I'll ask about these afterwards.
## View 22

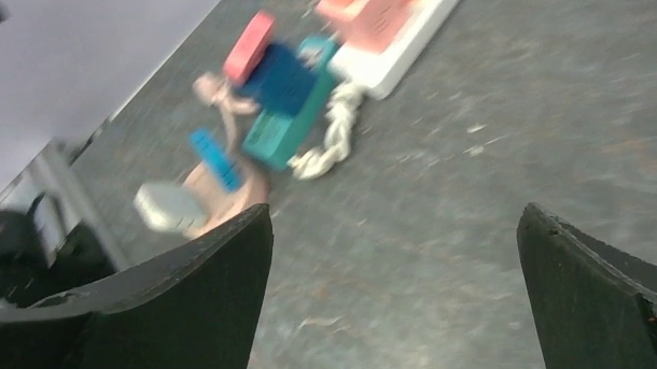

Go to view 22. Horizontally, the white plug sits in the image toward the left.
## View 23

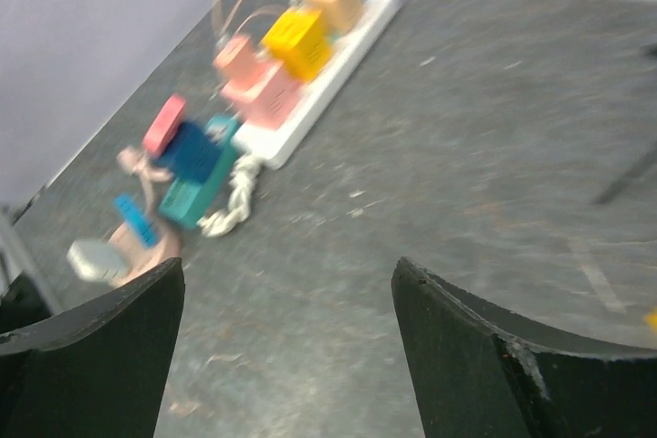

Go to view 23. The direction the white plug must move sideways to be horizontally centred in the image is right.
